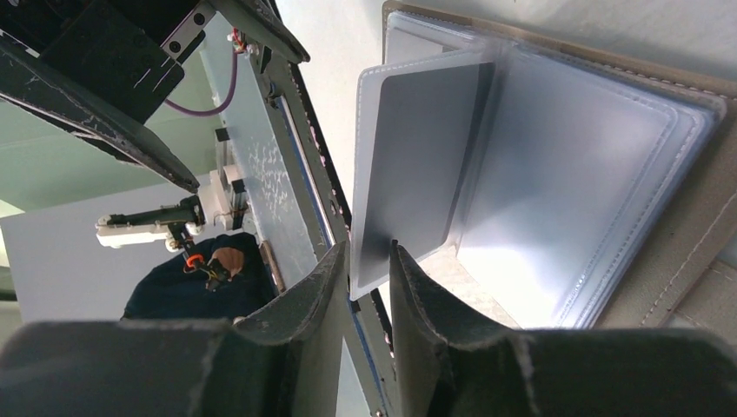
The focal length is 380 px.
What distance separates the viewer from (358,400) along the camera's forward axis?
17.30 inches

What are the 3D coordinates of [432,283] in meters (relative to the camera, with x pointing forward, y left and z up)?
(0.102, -0.016, -0.020)

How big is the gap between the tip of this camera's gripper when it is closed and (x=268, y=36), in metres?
0.103

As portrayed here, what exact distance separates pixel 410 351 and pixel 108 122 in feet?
0.479

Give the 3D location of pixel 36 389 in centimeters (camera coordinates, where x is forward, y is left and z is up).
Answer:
(3.0, 2.7, -1.4)

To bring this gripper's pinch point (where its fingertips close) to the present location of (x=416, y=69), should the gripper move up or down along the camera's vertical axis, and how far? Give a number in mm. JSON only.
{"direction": "up", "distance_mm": 57}

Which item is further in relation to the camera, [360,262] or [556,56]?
[360,262]

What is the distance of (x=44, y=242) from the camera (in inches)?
69.20

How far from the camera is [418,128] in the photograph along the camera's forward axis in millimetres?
120

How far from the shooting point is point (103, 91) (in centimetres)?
18.4

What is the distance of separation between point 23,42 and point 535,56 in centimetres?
21.6

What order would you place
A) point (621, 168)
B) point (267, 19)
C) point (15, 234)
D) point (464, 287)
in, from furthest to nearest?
point (15, 234)
point (464, 287)
point (267, 19)
point (621, 168)

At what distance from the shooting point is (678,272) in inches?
3.89

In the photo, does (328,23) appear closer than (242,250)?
Yes

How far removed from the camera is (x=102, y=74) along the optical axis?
0.180 metres

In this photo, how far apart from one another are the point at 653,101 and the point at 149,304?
1265 millimetres

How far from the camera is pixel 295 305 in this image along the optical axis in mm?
86

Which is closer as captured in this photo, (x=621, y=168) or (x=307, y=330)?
(x=307, y=330)

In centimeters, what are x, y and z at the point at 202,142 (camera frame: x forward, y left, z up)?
(185.4, 84.2, 32.7)

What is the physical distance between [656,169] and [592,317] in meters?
0.052

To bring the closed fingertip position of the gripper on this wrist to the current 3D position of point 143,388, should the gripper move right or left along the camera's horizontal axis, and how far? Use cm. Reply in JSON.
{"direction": "left", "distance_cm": 1.7}

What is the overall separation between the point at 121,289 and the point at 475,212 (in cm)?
204.6

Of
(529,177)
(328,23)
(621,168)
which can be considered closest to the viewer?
(621,168)

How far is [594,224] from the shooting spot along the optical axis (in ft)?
0.359

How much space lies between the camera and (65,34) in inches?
6.55

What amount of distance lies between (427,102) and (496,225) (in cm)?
5.8

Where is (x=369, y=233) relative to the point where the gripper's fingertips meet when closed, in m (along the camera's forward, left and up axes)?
(-0.016, -0.001, 0.008)
